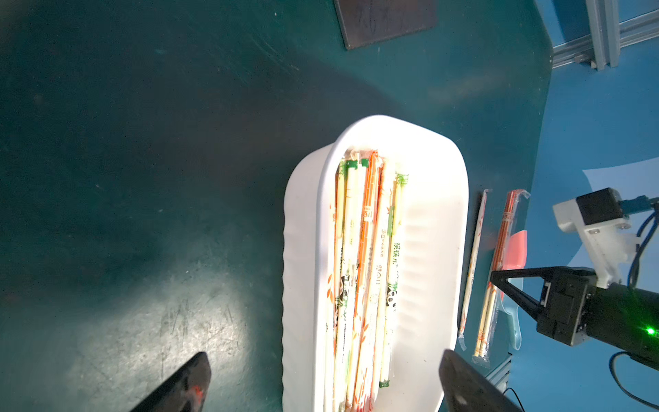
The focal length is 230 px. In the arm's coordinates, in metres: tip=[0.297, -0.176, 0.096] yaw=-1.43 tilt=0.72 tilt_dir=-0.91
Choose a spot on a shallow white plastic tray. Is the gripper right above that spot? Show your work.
Shallow white plastic tray: pixel (429, 156)
Spot straight below the gripper: (254, 280)
Gap right in the image: about 0.123 m
Gap up in the image: about 0.081 m
Image right, in the arm's axes = (cos(yaw), sin(yaw)) = (cos(-1.43), sin(-1.43)) = (0.140, -0.990)
Image up, in the arm's axes = (-sin(yaw), cos(yaw)) = (0.990, 0.140)
Move = gap right * image right + gap up * image up = 0.123 * (0.140, -0.990) + 0.081 * (0.990, 0.140) = (0.097, -0.110) m
New position = tip + move = (0.297, -0.176) + (0.097, -0.110) = (0.394, -0.286) m
Length of the move = sqrt(0.097^2 + (-0.110)^2) = 0.147 m
Lined up (within 0.02 m)? 0.147 >= 0.02, so no
